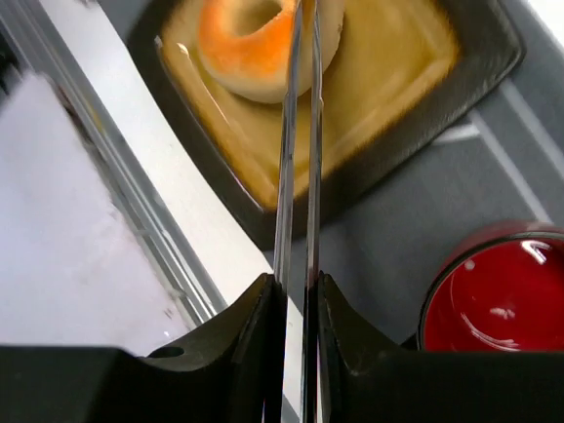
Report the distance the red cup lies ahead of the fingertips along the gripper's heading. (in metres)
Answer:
Roughly 0.036 m.
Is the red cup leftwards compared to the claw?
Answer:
no
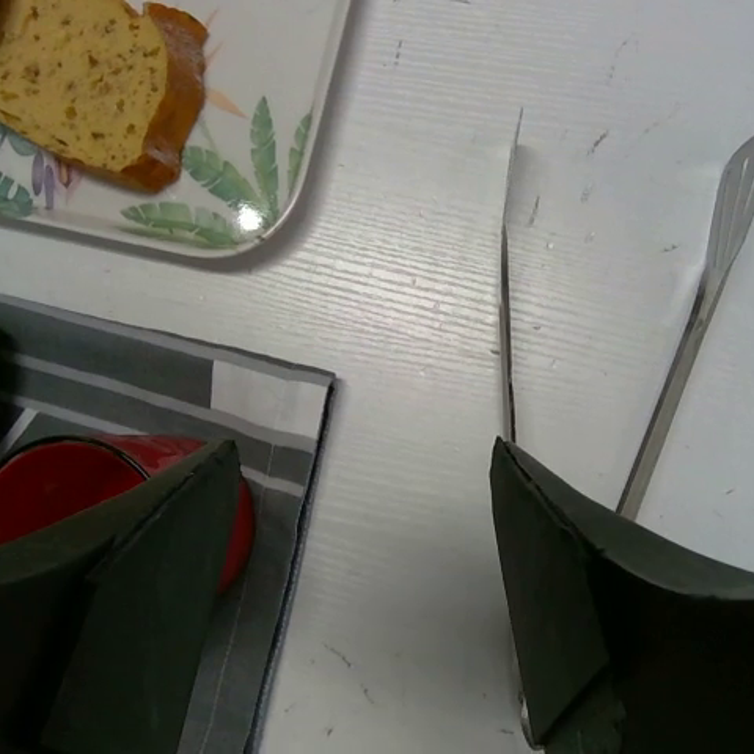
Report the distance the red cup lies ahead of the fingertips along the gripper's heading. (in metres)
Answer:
Roughly 0.045 m.
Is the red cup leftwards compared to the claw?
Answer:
yes
